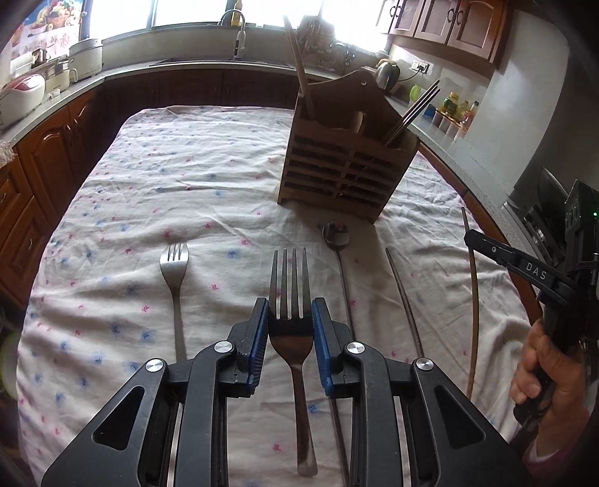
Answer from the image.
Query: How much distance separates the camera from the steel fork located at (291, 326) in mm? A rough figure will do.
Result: 112 mm
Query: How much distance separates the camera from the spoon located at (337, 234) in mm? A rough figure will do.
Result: 263 mm
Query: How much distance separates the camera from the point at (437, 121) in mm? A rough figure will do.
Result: 878 mm
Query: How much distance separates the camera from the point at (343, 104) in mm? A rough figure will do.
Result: 242 mm
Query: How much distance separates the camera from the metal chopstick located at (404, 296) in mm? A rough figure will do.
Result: 238 mm
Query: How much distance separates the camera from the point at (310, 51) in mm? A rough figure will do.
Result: 1118 mm
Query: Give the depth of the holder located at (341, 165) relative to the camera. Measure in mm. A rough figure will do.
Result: 249 mm
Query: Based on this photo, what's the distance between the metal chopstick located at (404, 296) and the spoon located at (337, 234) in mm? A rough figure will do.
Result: 108 mm
